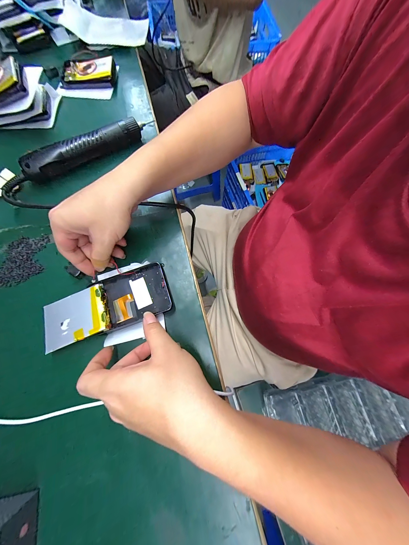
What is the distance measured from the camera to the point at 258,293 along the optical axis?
30.9 centimetres

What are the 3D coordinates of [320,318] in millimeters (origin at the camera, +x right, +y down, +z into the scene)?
(154, 61, 246)

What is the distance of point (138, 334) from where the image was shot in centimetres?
23.5

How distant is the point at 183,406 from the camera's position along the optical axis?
0.483 ft

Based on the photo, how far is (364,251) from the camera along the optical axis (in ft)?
0.616

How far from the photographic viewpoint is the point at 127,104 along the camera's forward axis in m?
0.378

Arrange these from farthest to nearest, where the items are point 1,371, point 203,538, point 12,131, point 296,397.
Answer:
point 296,397
point 12,131
point 1,371
point 203,538

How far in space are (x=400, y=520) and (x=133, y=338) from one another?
28.5cm

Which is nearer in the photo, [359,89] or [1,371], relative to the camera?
[359,89]

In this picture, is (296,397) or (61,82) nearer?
(61,82)

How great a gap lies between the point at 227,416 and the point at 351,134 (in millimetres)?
282

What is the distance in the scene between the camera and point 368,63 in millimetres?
159

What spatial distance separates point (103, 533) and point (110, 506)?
2.1 centimetres

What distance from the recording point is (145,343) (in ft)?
0.770

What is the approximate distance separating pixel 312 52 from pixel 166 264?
284 millimetres

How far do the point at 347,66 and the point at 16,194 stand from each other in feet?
1.482

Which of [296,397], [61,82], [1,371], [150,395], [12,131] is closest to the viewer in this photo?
[150,395]

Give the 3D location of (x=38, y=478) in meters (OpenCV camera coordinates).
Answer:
(-0.181, 0.223, 0.202)

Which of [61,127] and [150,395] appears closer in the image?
[150,395]

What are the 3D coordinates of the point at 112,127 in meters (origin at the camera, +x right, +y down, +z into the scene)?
(-0.155, -0.245, 0.313)

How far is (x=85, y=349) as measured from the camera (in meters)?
0.244

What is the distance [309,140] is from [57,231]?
32.3 cm

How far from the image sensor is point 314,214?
0.759 ft
